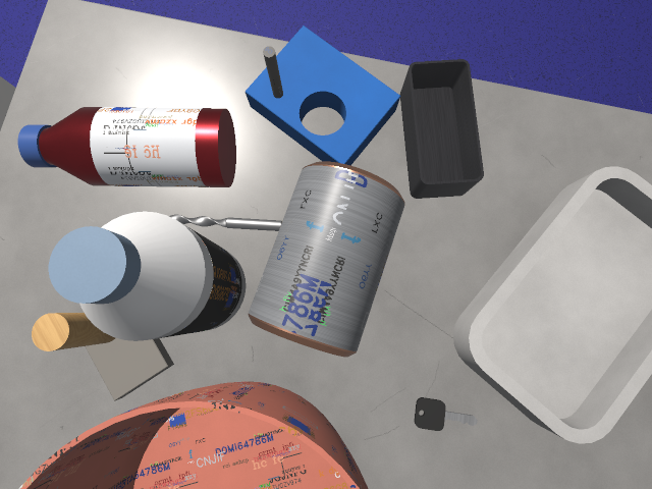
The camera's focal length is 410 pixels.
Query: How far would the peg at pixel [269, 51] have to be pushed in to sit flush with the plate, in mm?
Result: 51
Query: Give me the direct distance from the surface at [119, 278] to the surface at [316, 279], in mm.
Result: 108
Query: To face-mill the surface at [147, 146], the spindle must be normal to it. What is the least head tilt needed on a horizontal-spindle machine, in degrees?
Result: 70
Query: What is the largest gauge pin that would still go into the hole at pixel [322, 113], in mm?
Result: 35
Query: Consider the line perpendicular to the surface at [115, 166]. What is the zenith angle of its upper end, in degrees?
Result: 49
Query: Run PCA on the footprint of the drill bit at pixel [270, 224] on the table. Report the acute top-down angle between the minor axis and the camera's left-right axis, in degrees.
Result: 86
